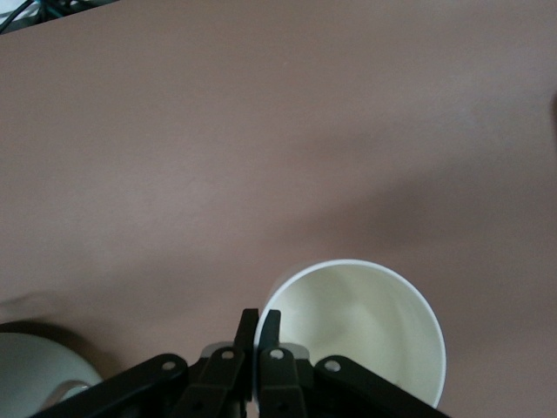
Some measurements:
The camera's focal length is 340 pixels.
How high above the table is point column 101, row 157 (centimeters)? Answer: 0.0
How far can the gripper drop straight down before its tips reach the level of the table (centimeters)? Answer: 24.1
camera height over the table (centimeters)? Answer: 39.7
